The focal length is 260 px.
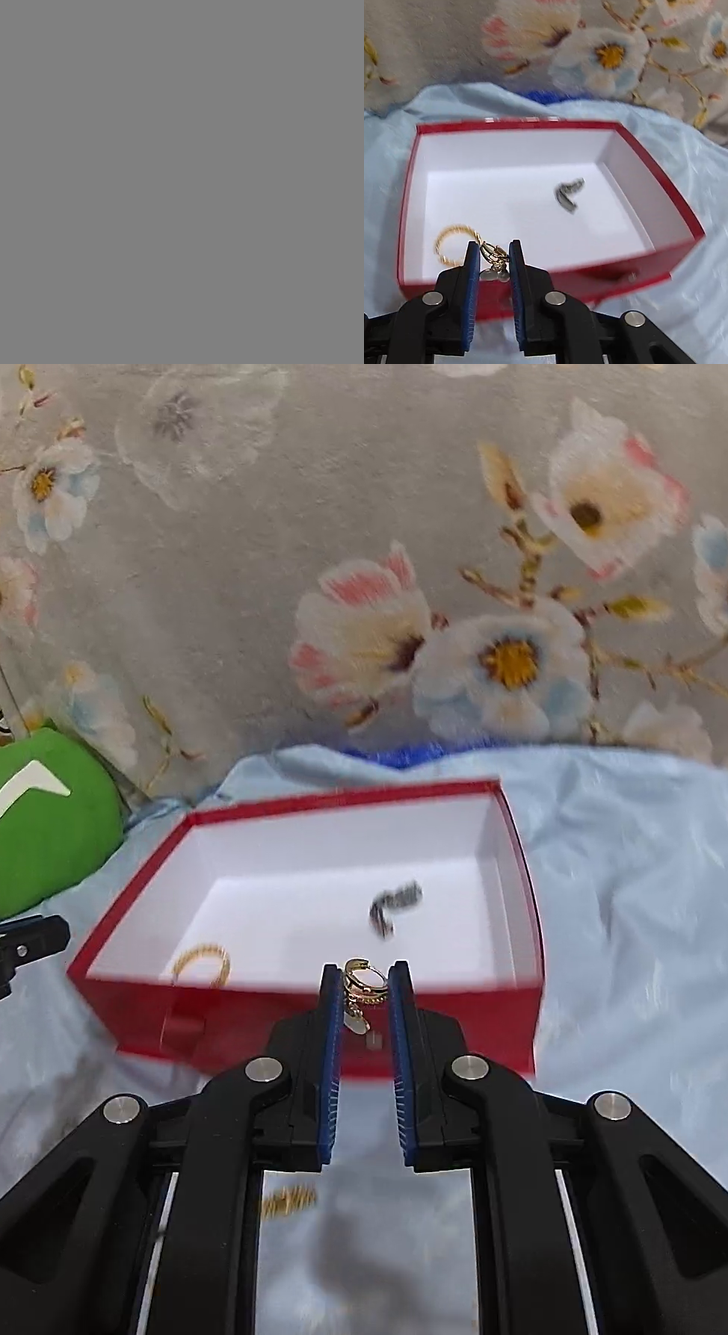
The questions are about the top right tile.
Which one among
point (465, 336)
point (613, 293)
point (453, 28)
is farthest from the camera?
point (453, 28)

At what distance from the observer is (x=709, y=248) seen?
1.210ft

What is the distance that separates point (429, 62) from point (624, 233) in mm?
454

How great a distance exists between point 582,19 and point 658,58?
20.5 cm

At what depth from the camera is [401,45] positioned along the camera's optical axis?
373mm

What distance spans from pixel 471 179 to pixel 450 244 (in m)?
0.12

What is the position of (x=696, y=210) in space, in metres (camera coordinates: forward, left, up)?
(0.432, -0.289, -0.052)

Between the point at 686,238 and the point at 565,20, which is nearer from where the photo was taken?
the point at 686,238

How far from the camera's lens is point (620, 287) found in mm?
277

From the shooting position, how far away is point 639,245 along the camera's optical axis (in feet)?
1.16

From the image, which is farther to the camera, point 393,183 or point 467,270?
point 393,183

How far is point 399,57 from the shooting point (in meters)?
0.39

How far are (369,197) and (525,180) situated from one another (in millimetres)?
243

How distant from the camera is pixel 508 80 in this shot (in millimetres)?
500

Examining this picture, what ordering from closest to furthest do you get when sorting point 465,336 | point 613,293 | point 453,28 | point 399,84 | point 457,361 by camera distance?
point 465,336 → point 457,361 → point 613,293 → point 453,28 → point 399,84

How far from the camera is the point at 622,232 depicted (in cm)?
36.6

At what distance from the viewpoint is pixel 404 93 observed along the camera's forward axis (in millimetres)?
450

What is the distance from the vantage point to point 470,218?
1.091 feet

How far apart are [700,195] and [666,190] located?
21.1 cm

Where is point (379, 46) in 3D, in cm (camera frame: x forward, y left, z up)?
(35.7, 28.9, 25.2)

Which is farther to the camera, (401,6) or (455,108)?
(455,108)

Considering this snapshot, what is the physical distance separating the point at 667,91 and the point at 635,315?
0.64 meters

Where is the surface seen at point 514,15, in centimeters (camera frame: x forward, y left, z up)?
(38.7, 4.0, 29.1)
